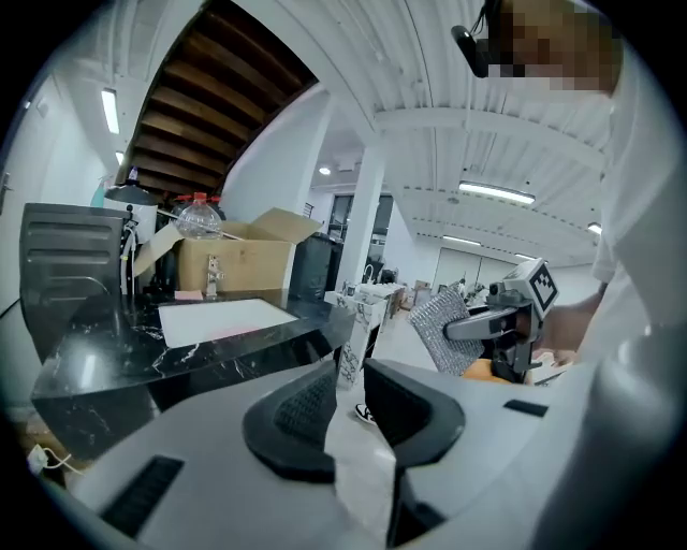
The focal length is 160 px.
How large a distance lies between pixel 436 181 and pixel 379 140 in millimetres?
1466

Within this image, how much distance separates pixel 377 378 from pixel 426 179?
342.0 cm

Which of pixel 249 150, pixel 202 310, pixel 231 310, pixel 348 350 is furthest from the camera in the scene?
pixel 249 150

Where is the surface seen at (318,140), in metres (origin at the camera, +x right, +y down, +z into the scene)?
(-0.240, -1.183, 1.133)

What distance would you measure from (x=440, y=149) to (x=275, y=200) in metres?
2.24

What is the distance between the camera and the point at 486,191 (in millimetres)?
1699

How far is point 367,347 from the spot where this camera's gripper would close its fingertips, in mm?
1389

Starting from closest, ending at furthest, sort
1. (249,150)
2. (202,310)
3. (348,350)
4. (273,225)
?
(202,310)
(273,225)
(348,350)
(249,150)

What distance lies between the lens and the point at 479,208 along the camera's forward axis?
2.74 metres

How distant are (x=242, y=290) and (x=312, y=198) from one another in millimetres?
6842

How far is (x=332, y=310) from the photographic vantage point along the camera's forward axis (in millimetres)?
768

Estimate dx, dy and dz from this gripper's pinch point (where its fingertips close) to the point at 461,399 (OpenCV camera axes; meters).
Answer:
(0.034, -0.009, -0.066)

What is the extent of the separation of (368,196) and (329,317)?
1.64 metres

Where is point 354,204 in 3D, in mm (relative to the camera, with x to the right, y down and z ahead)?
(103, -897, 1874)

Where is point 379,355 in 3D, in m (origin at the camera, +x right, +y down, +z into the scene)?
(0.459, 1.068, 2.107)

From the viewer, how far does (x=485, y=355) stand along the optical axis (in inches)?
7.83

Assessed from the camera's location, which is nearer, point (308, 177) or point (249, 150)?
point (308, 177)

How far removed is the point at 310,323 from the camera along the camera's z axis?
566mm

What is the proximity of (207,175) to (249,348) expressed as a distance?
251.2cm

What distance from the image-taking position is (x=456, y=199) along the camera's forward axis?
7.408ft

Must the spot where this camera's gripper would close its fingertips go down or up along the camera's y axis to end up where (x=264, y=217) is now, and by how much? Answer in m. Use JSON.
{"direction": "up", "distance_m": 0.536}

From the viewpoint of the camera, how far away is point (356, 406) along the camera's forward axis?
3.409 feet

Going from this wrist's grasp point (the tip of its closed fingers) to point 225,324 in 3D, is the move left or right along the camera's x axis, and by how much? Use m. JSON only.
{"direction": "left", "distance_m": 0.364}

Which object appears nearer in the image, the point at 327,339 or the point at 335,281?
the point at 327,339

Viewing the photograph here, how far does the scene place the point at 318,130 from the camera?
1093 millimetres

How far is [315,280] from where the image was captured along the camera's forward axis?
5.440 ft

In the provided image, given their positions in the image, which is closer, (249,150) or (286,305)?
(286,305)
